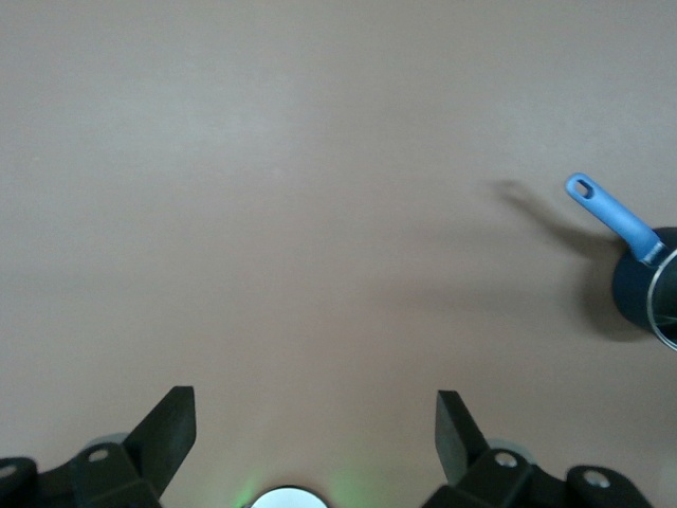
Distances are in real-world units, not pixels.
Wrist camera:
Question: dist the point at (350, 340) to the point at (63, 416)?
Answer: 49.3 cm

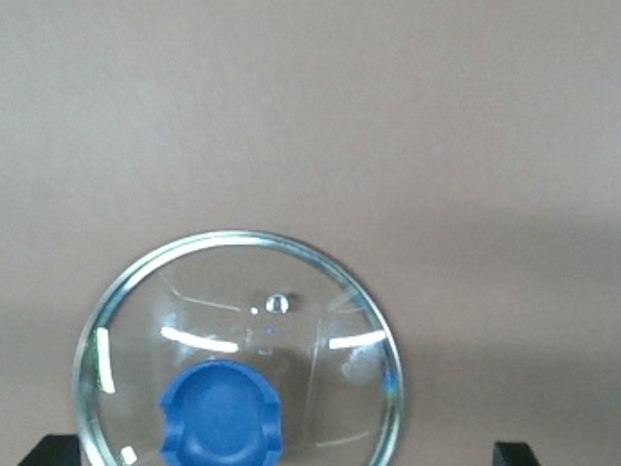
Question: dist the point at (369, 170) to the point at (483, 268)?
Answer: 7.8 cm

